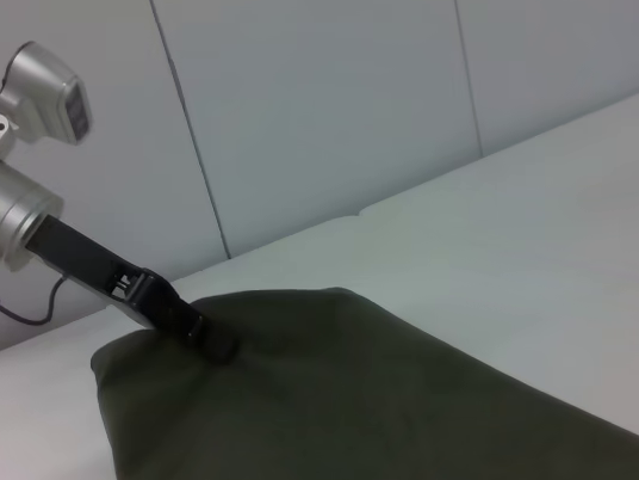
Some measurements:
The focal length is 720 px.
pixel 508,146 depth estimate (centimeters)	101.1
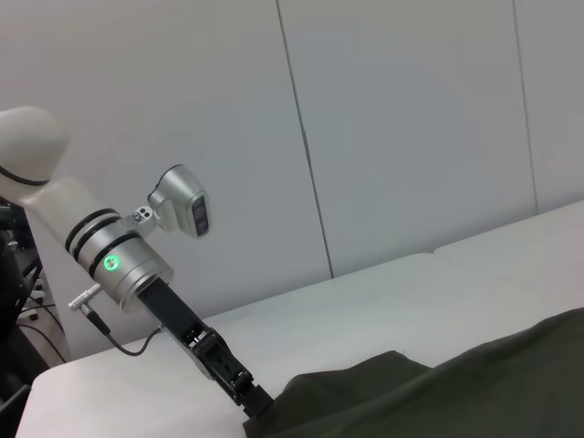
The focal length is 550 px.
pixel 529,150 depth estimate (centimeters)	93.7
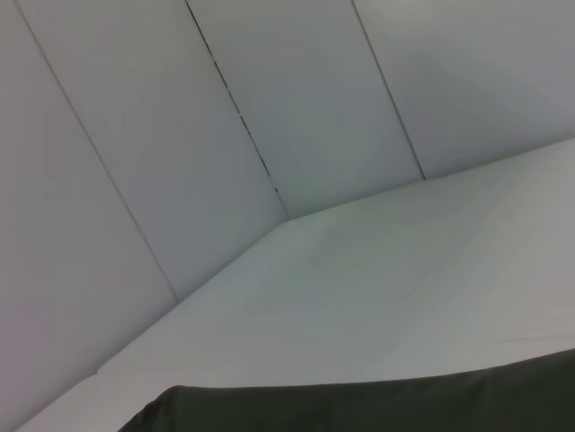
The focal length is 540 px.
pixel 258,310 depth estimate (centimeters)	81.7
